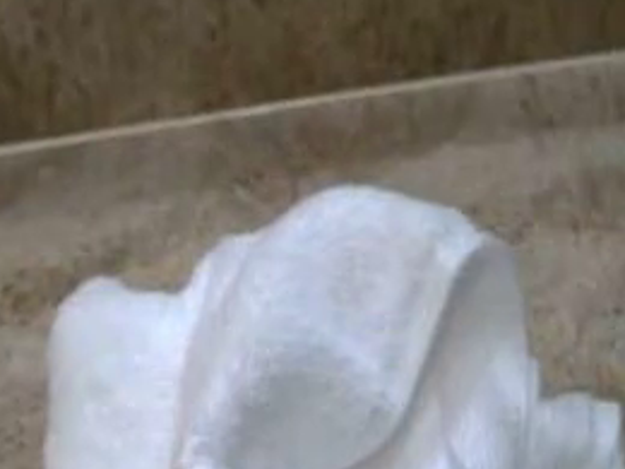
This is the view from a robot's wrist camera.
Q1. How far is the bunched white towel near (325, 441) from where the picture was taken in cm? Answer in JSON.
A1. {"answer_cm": 19.0}

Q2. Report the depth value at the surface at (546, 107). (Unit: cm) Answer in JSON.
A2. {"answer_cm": 39.8}

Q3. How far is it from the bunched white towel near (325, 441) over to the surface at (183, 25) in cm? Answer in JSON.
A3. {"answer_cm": 22.0}

